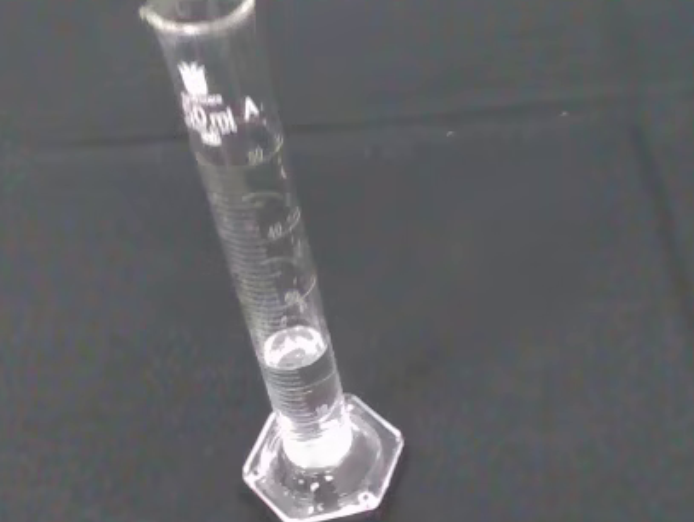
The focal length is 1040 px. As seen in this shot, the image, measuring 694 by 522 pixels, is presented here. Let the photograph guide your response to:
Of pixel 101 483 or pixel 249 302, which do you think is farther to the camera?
pixel 101 483

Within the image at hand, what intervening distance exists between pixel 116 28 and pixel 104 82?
0.066 m

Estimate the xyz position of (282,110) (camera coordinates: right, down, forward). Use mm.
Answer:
(-36, -85, 590)

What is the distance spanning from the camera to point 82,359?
462mm

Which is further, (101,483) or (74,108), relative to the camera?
(74,108)

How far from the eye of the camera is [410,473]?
391mm

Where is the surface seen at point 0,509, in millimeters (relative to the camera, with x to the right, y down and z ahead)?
(-134, 96, 406)

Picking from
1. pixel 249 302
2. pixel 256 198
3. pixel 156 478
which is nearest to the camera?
pixel 256 198

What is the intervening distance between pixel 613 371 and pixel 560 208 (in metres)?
0.105

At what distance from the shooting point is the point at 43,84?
646 mm

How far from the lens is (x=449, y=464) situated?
0.391 m

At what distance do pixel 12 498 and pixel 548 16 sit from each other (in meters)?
0.409

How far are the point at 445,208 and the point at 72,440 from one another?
0.670 feet

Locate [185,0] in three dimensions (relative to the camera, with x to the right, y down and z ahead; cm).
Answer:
(-4.3, -6.9, 28.1)

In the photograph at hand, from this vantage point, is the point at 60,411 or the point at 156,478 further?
the point at 60,411

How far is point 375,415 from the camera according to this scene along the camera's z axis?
0.406 meters

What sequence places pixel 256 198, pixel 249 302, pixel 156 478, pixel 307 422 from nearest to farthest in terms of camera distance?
pixel 256 198 → pixel 249 302 → pixel 307 422 → pixel 156 478

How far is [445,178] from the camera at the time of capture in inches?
20.60

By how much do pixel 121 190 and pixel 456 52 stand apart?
208mm

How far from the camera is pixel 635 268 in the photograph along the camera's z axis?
457mm

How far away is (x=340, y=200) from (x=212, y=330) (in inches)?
3.98

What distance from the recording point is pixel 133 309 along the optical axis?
483 millimetres

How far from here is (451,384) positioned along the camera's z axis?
0.421m
